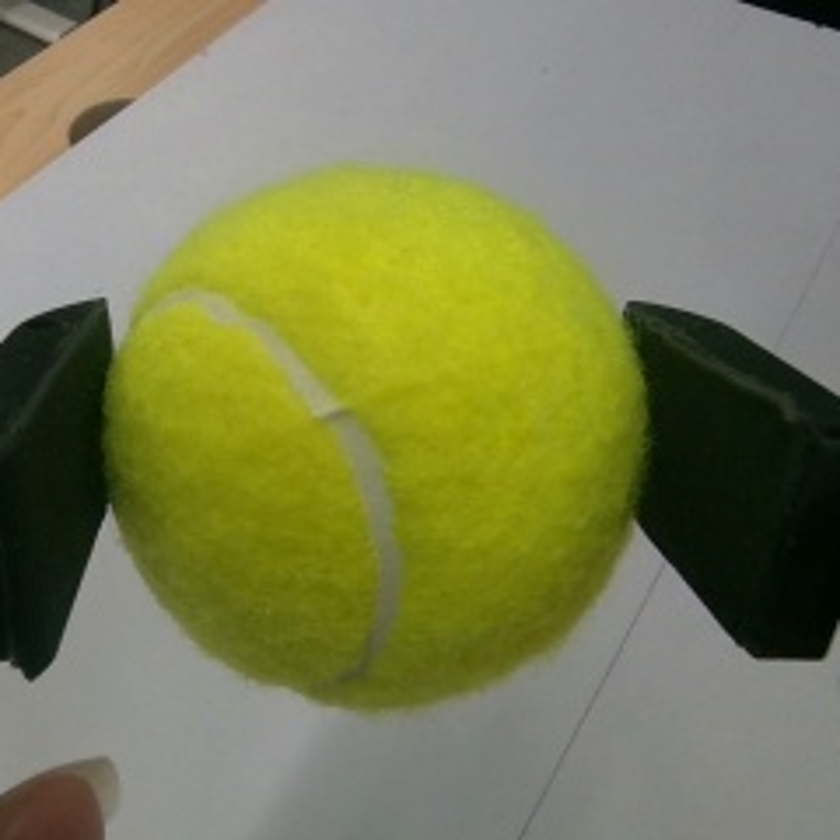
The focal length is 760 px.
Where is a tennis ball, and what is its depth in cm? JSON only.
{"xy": [372, 404], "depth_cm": 7.9}
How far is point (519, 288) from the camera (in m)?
0.09
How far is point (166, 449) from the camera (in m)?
0.09
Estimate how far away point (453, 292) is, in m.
0.08
